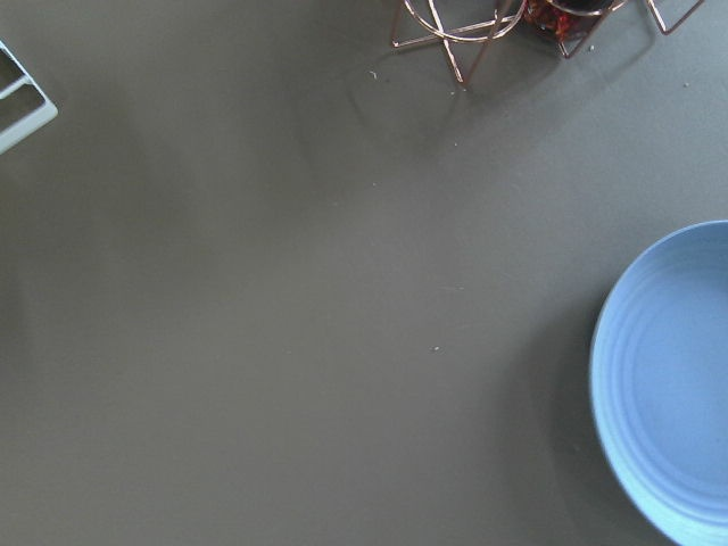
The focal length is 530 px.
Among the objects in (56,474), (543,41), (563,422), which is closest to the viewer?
(56,474)

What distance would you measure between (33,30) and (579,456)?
1.594ft

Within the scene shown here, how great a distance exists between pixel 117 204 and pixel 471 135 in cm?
25.5

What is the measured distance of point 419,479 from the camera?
34.5 cm

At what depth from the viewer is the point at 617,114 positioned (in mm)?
407

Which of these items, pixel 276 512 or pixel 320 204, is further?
pixel 320 204

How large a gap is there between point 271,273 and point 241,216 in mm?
45

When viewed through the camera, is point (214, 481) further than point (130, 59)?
No

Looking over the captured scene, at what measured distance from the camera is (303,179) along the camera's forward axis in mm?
375

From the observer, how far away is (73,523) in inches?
12.66

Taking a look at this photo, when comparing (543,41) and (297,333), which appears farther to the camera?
(543,41)

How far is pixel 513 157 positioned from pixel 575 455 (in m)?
0.215

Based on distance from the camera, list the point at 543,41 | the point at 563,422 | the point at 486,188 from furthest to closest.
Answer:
1. the point at 543,41
2. the point at 486,188
3. the point at 563,422

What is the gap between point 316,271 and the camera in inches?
14.32

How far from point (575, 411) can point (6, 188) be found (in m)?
0.415

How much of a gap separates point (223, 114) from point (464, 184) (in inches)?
7.11

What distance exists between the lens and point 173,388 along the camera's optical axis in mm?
341

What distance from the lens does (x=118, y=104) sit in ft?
1.222

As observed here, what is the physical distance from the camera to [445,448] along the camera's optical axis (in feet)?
1.149

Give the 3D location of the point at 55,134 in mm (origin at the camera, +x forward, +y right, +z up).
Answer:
(364, -214, 98)

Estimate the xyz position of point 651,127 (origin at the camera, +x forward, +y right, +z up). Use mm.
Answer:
(408, 221, 115)

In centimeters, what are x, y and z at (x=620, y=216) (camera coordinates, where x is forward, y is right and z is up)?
(39.3, 19.0, 4.4)

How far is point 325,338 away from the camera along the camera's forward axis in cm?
35.6
